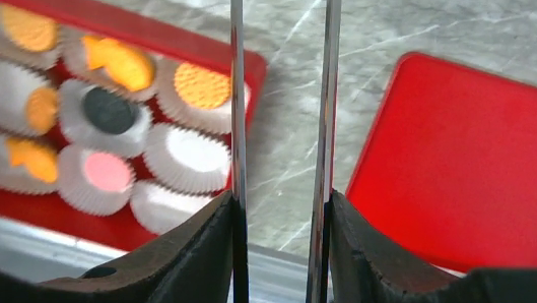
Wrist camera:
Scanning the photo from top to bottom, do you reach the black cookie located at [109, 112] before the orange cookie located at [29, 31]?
no
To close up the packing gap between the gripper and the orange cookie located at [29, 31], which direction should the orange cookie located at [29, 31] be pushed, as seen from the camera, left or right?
right
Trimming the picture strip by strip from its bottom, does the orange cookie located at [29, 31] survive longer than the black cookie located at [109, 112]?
yes
